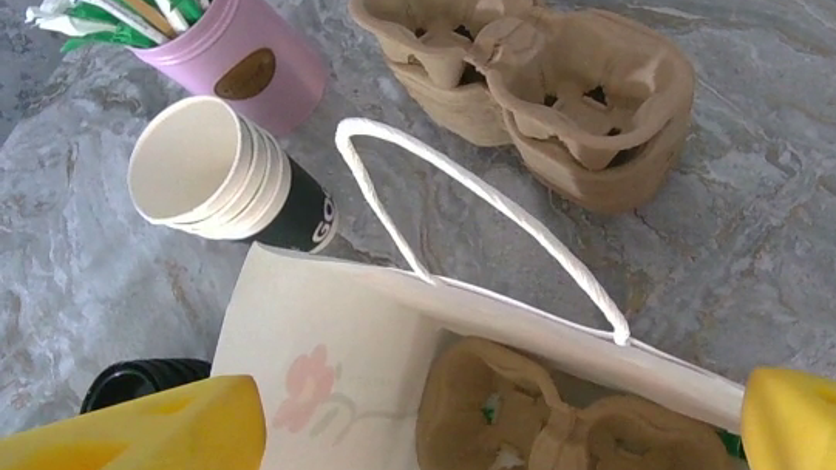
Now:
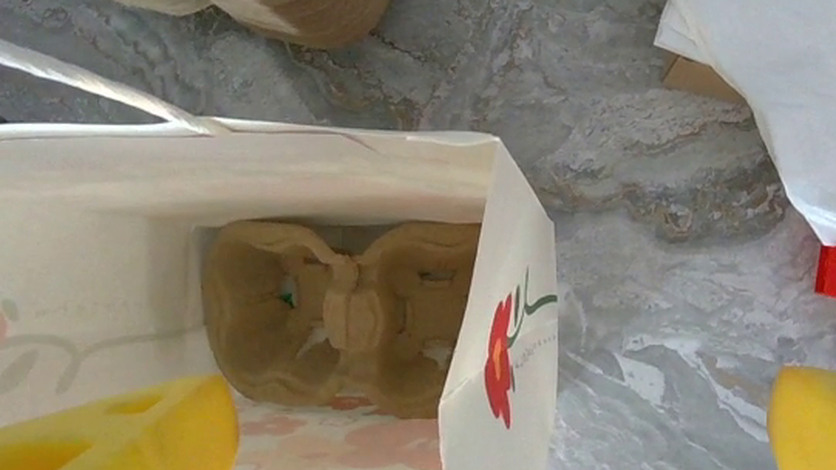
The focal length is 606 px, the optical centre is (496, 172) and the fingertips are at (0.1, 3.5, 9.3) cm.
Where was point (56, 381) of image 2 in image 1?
[336, 435]
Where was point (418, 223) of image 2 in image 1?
[639, 398]
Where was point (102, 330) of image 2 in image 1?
[371, 401]
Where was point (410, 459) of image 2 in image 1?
out of view
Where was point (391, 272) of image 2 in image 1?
[595, 432]
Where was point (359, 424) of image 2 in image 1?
out of view
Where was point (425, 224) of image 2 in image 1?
[645, 402]
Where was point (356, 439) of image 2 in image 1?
out of view
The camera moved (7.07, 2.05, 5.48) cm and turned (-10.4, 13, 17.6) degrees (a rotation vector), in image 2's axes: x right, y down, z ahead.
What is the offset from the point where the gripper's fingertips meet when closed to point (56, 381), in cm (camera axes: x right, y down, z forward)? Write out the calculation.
In image 1: (336, 435)
Lens distortion: small
Corrected for the turn = (336, 435) rotated by (10.4, -13, -17.6) degrees = (270, 384)
Parallax in x = 270 − 56 = 214 px
Pixels from centre = 270 − 496 = -226 px
Depth = (focal length × move right − pixels from centre × move ahead) ÷ parallax = (606 × 7.07 − (-226) × 5.48) ÷ 214 = (4284.42 − (-1238.48)) ÷ 214 = 5522.9 ÷ 214 = 25.8 cm
Right of the camera ≈ -19.0 cm
Down from the camera ≈ 9.0 cm
Offset = (right, down, depth) − fingertips = (-19.0, 9.0, 25.8) − (0.1, 3.5, 9.3) = (-19.1, 5.5, 16.5) cm
Would the fingertips close on that exact spot? no
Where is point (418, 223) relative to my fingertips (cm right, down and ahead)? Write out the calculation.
In image 1: (639, 398)
Lens distortion: small
Corrected for the turn = (639, 398) rotated by (10.4, -13, -17.6) degrees = (538, 246)
Parallax in x = 538 − 418 = 120 px
Pixels from centre = 538 − 496 = 42 px
Depth = (focal length × move right − pixels from centre × move ahead) ÷ parallax = (606 × 7.07 − 42 × 5.48) ÷ 120 = (4284.42 − 230.16) ÷ 120 = 4054.26 ÷ 120 = 33.8 cm
Right of the camera = (x − centre x) × depth ÷ focal length = (418 − 496) × 33.8 ÷ 606 = -4.4 cm
Down from the camera = (y − centre y) × depth ÷ focal length = (223 − 172) × 33.8 ÷ 606 = 2.8 cm
Offset = (right, down, depth) − fingertips = (-4.4, 2.8, 33.8) − (0.1, 3.5, 9.3) = (-4.5, -0.7, 24.5) cm
Would the fingertips close on that exact spot? no
